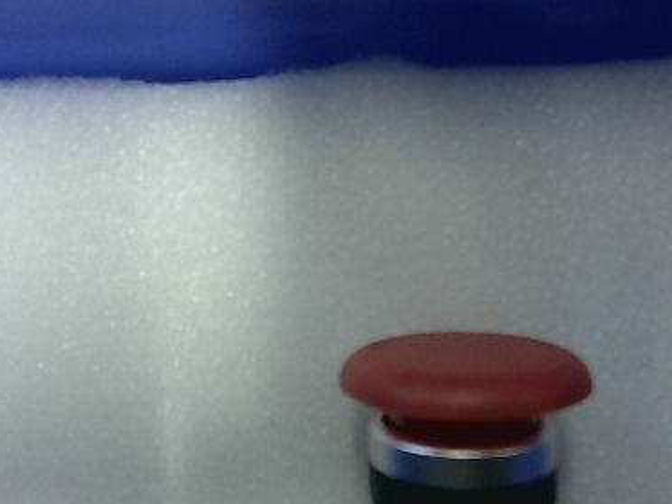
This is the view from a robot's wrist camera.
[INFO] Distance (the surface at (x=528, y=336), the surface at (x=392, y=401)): 0.036 m.
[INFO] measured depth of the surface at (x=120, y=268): 0.177 m.
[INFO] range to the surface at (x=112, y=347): 0.178 m.
